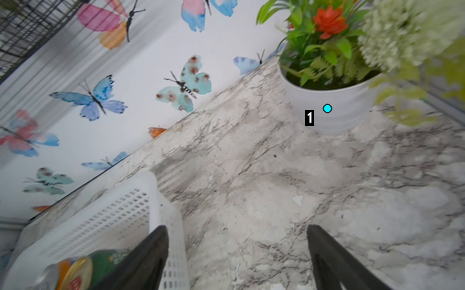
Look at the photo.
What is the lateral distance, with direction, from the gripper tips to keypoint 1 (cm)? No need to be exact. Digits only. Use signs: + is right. 11
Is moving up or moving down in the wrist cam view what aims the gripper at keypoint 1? up
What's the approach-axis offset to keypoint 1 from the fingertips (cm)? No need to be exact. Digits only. 12
